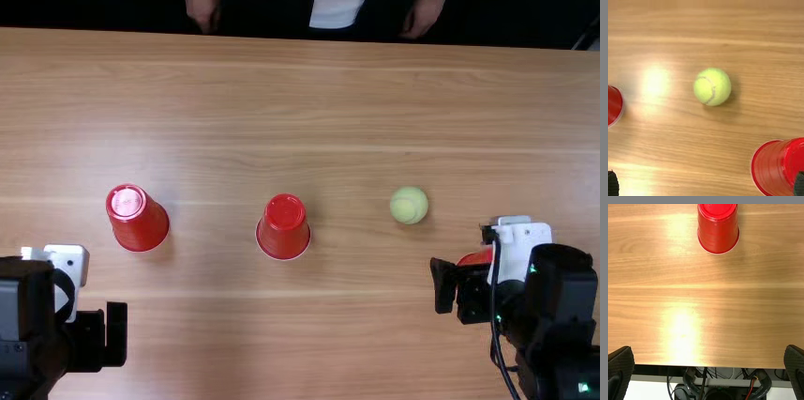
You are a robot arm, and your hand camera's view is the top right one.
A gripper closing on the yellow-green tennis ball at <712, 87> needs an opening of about 0.064 meters.
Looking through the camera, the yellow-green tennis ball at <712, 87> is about 0.291 meters away.
